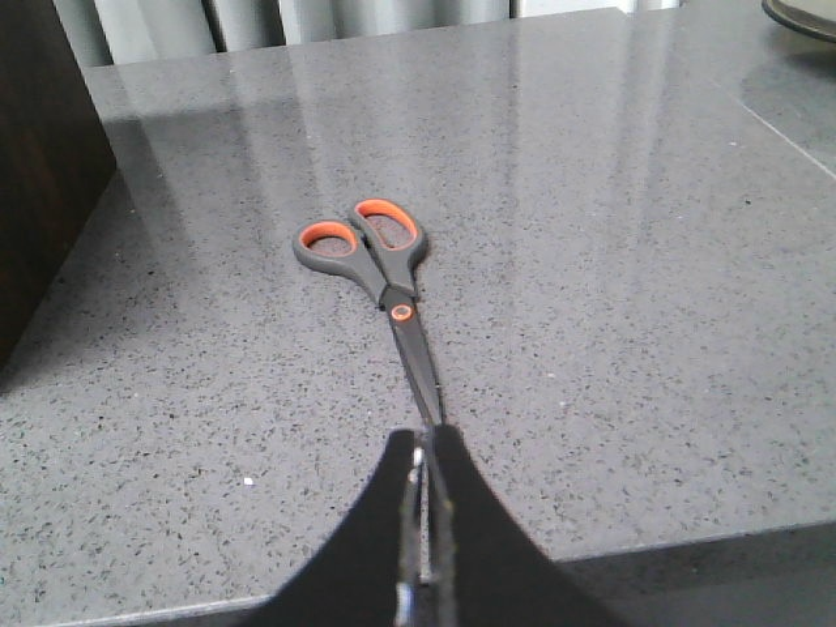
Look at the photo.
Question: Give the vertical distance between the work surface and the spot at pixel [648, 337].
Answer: It's 0.0 cm up.

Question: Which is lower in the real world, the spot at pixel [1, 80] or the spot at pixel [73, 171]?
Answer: The spot at pixel [73, 171] is lower.

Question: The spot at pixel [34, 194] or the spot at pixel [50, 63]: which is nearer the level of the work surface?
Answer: It's the spot at pixel [34, 194].

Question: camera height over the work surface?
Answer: It's 22.4 cm up.

